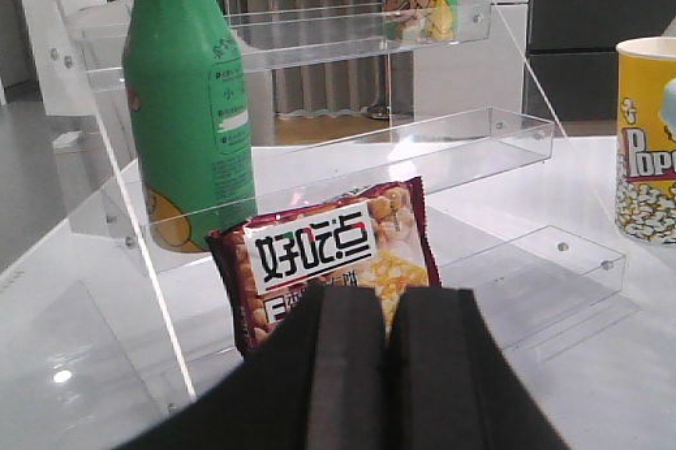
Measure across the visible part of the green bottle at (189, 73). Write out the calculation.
Actual size ~ 6.5 cm
Edge pixels: (123, 83), (242, 66)
Apparent size = sqrt((242 - 123)**2 + (83 - 66)**2) = 120 px
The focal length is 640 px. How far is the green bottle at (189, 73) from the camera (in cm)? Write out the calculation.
Depth = focal length * actual size / apparent size = 640 * 6.5 / 120 = 34.7 cm
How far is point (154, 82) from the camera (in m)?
0.347
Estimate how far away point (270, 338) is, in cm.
9.3
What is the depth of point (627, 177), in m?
0.600
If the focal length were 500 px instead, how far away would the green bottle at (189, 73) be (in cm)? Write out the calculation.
Depth = focal length * actual size / apparent size = 500 * 6.5 / 120 = 27.1 cm
